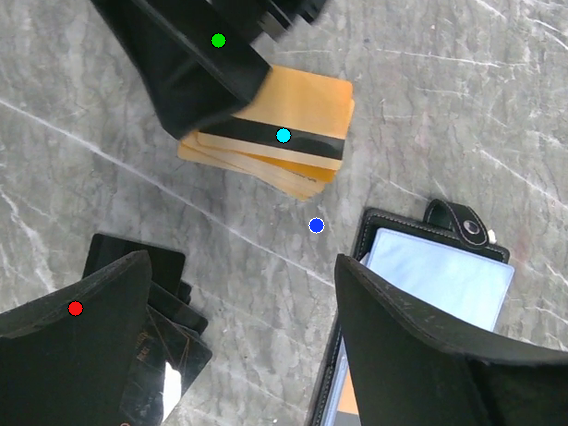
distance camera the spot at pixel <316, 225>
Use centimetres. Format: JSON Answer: {"estimate_cm": 25.0}
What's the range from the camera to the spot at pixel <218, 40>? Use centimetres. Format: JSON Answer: {"estimate_cm": 13.2}
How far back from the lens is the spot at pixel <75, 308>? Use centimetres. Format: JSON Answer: {"estimate_cm": 8.7}
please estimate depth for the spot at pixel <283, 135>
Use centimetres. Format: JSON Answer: {"estimate_cm": 23.4}
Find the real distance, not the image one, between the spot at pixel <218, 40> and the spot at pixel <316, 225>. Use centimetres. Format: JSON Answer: {"estimate_cm": 14.2}
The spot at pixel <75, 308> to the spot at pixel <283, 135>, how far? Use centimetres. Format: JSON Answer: {"estimate_cm": 16.8}
